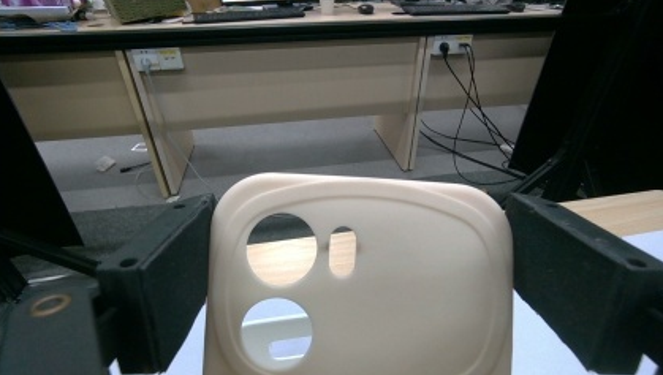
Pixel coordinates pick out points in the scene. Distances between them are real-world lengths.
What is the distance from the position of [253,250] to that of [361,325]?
0.382 meters

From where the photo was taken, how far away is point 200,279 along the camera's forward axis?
8.4 centimetres

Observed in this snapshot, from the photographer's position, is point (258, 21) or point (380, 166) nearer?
point (258, 21)

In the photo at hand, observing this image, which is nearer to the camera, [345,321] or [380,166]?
[345,321]

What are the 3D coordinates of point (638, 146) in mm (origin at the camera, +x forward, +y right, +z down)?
(1110, 998, -134)

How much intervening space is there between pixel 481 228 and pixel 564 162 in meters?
1.478

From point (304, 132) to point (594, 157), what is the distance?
4.968 ft

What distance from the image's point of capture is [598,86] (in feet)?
3.694

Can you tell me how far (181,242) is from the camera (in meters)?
0.075

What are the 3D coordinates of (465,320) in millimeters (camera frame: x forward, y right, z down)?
(88, 35, 34)

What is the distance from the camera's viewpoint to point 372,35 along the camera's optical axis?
96.0 centimetres

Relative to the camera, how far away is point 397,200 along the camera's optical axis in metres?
0.088

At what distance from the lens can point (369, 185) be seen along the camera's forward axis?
87 millimetres

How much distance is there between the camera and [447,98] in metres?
1.625

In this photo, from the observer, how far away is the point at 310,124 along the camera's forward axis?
7.619ft

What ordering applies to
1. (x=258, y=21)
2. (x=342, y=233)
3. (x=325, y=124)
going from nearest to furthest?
1. (x=342, y=233)
2. (x=258, y=21)
3. (x=325, y=124)

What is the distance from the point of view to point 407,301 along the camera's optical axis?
0.290 ft

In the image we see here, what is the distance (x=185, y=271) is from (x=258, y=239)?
1370 millimetres

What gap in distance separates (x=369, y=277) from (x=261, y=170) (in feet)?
5.916

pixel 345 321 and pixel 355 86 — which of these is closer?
pixel 345 321

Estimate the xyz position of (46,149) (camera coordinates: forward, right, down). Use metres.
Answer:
(2.046, -1.717, -0.229)

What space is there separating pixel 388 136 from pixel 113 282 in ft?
6.434

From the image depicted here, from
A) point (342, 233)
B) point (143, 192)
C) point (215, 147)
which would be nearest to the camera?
point (342, 233)
